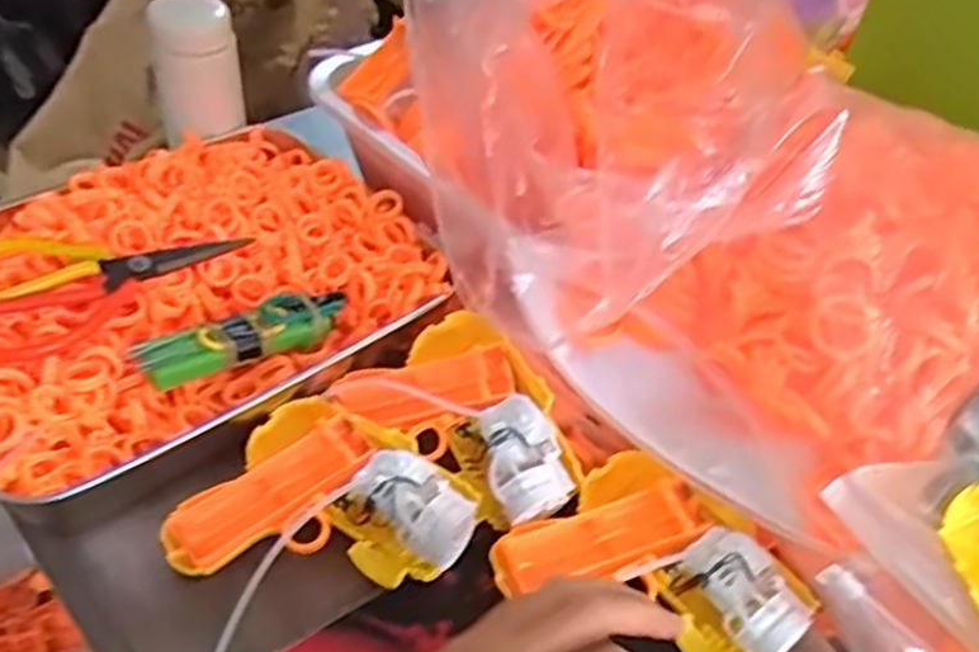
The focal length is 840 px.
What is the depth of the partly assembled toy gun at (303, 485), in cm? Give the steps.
Endpoints: (185, 576), (360, 417)
True span: about 12.6 cm
Span in pixels = sqrt((360 - 185)^2 + (576 - 417)^2) = 236 px
Depth = focal length * true span / span in pixels = 840 * 12.6 / 236 = 44.8 cm
